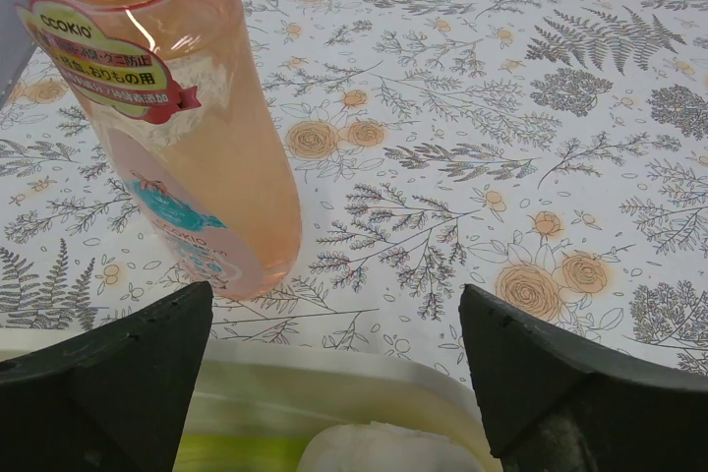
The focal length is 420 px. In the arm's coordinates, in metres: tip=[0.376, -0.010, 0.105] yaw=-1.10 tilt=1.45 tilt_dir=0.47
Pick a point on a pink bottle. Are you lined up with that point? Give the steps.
Pink bottle: at (206, 167)
Going straight down, the gripper lands at: (331, 371)
Gap right in the image ≈ -0.045 m
Gap up in the image ≈ 0.037 m
Image right, in the arm's axes = (cos(yaw), sin(yaw)) = (cos(-1.10), sin(-1.10)) = (0.454, -0.891)
Image up, in the arm's axes = (-sin(yaw), cos(yaw)) = (0.891, 0.454)
Move = gap right · image right + gap up · image up = -0.045 · (0.454, -0.891) + 0.037 · (0.891, 0.454) = (0.013, 0.057) m
Goal = tip + move = (0.376, -0.010) + (0.013, 0.057) = (0.389, 0.047) m
Length of the move = √(0.013² + 0.057²) = 0.058 m
Lined up (within 0.02 m)? 0.058 ≥ 0.02, so no
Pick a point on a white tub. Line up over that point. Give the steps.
White tub: at (412, 378)
Going straight down, the gripper lands at: (331, 371)
Gap right in the image ≈ 0.028 m
Gap up in the image ≈ -0.027 m
Image right, in the arm's axes = (cos(yaw), sin(yaw)) = (cos(-1.10), sin(-1.10)) = (0.454, -0.891)
Image up, in the arm's axes = (-sin(yaw), cos(yaw)) = (0.891, 0.454)
Move = gap right · image right + gap up · image up = 0.028 · (0.454, -0.891) + (-0.027) · (0.891, 0.454) = (-0.011, -0.037) m
Goal = tip + move = (0.376, -0.010) + (-0.011, -0.037) = (0.365, -0.047) m
Length of the move = √((-0.011)² + (-0.037)²) = 0.039 m
Lined up before moving (within 0.02 m)? 0.039 ≥ 0.02, so no
